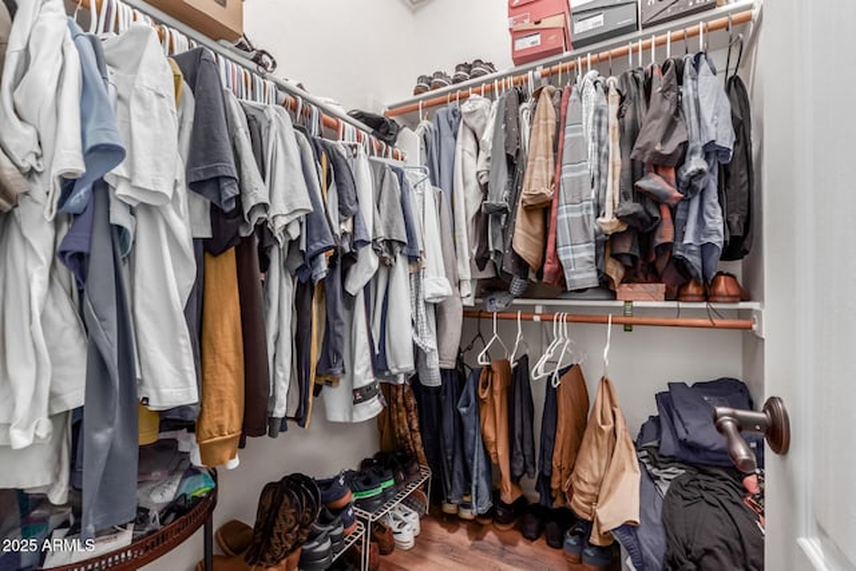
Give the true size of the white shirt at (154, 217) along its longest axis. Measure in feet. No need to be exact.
3 ft
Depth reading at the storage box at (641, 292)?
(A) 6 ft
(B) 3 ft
A
